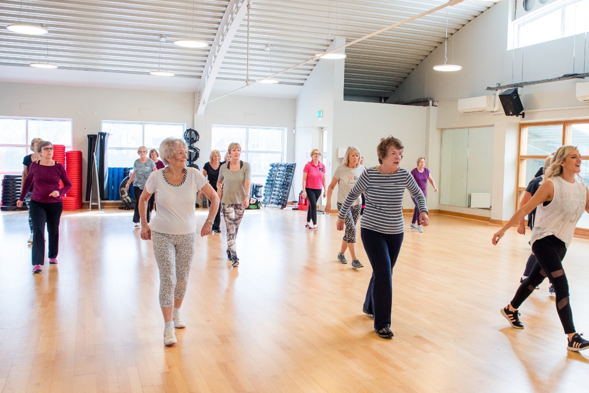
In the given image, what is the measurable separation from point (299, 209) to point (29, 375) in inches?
477

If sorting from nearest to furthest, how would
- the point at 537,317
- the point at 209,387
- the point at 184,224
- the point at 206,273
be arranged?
the point at 209,387 → the point at 184,224 → the point at 537,317 → the point at 206,273

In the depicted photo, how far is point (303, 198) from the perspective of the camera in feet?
50.1

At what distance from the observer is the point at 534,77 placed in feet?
38.5

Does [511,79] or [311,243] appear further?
[511,79]

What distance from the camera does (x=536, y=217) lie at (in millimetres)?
4257

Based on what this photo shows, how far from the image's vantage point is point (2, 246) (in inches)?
344

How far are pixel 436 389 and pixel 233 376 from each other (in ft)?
4.04

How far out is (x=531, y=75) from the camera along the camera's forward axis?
11819 millimetres

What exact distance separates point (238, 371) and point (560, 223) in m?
2.43

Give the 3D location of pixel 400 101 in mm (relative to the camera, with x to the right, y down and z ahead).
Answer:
(3168, -2824, 16923)

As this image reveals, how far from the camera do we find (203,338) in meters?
4.27

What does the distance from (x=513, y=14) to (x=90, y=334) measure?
11.4 meters

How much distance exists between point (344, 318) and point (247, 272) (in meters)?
2.21

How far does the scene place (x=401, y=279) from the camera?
6.50 meters

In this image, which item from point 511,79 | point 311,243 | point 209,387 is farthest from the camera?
point 511,79

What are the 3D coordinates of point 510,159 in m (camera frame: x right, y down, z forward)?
(4.92, -0.84, 12.77)

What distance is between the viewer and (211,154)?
31.0 feet

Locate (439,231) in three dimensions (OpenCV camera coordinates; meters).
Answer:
(2.91, 0.71, 11.36)

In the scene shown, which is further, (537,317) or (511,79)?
(511,79)

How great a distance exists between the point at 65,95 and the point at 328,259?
36.6ft

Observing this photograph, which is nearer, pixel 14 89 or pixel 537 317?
pixel 537 317

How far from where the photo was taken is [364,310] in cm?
493
